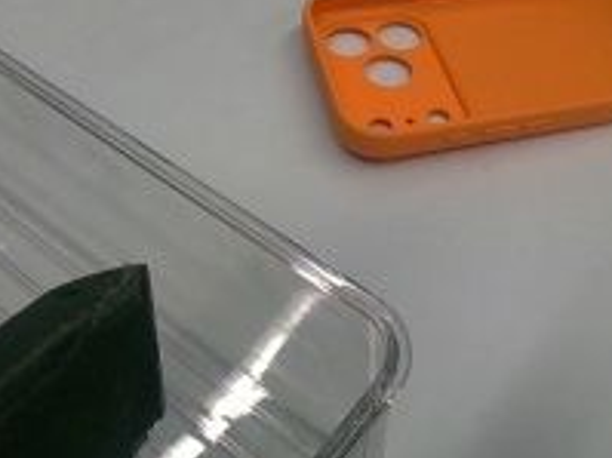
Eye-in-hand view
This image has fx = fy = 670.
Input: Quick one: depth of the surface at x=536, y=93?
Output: Roughly 8.9 inches from the viewpoint.
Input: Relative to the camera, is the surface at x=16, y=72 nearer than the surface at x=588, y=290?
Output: no
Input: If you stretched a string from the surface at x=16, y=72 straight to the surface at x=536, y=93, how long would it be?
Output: It's about 7.0 inches.
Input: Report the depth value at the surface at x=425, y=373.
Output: The surface at x=425, y=373 sits about 6.8 inches away.
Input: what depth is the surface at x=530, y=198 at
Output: The camera is 8.0 inches from the surface at x=530, y=198.
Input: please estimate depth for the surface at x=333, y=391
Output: It's 6.7 inches away.
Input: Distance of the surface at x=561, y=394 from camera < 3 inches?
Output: no
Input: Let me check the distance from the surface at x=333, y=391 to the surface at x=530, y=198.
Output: Approximately 3.4 inches.
